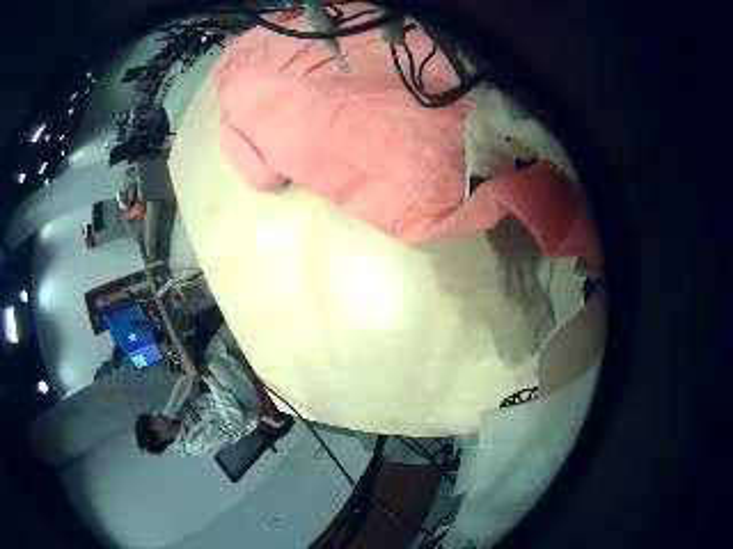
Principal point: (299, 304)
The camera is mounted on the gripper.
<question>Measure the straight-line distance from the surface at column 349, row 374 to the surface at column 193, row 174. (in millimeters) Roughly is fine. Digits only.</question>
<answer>455</answer>
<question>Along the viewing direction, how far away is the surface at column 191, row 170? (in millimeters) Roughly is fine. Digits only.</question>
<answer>260</answer>
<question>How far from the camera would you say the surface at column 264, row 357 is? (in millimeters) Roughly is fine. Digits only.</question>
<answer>322</answer>
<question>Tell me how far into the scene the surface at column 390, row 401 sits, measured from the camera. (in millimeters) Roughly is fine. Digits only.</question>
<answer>177</answer>
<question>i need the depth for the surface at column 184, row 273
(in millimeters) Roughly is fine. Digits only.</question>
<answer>2527</answer>
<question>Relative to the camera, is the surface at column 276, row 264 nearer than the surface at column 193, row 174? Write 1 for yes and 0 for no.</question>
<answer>1</answer>
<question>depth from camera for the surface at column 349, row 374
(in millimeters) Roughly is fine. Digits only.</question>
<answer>203</answer>
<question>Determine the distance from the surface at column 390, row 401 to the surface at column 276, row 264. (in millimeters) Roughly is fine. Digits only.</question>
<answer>223</answer>
